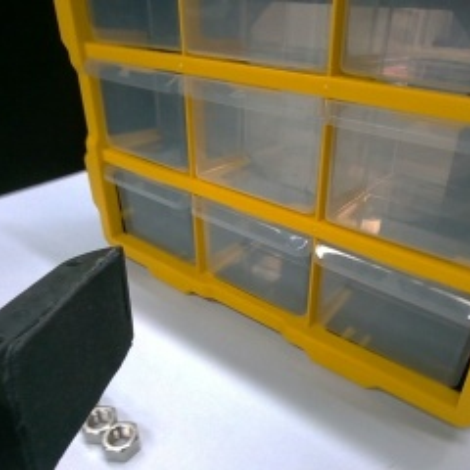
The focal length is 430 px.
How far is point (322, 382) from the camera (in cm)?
31.9
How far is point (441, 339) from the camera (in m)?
0.28
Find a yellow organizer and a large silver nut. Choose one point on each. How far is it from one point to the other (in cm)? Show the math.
Yellow organizer: at (339, 141), depth ≈ 26.1 cm
Large silver nut: at (120, 439), depth ≈ 27.4 cm
Difference across the image ≈ 23.6 cm
Depth difference = 27.4 - 26.1 = 1.3 cm
Straight-line distance = √(difference across the image² + depth difference²) = √(23.6² + 1.3²) = 23.6 cm
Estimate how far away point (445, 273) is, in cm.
24.7
